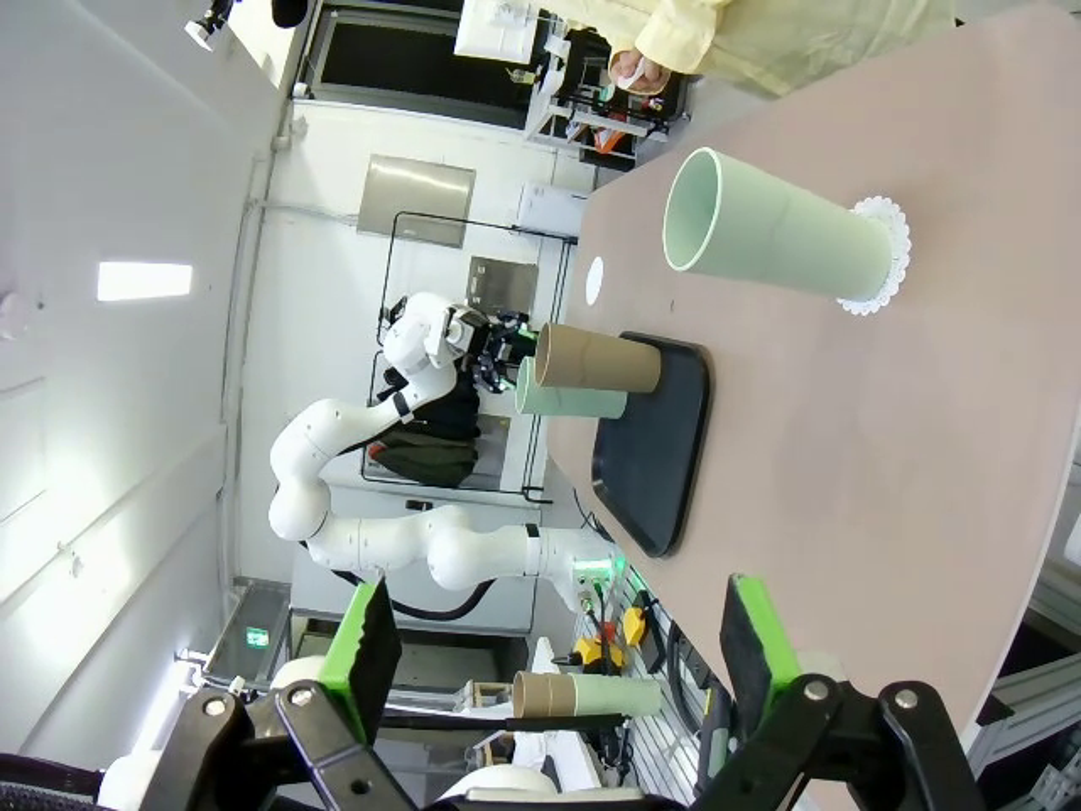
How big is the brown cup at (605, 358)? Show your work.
True span ~ 16.3 cm
Endpoints: (538, 354), (659, 362)
Apparent span = sqrt((659 - 538)**2 + (362 - 354)**2) = 121 px
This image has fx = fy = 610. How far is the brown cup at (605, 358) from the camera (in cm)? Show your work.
Distance from the camera = focal length * true span / apparent span = 610 * 16.3 / 121 = 82.2 cm
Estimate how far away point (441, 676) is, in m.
4.93
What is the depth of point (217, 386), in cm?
390.2
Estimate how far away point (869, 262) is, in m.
0.39
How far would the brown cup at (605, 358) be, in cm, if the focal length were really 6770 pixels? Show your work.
Distance from the camera = focal length * true span / apparent span = 6770 * 16.3 / 121 = 912.0 cm
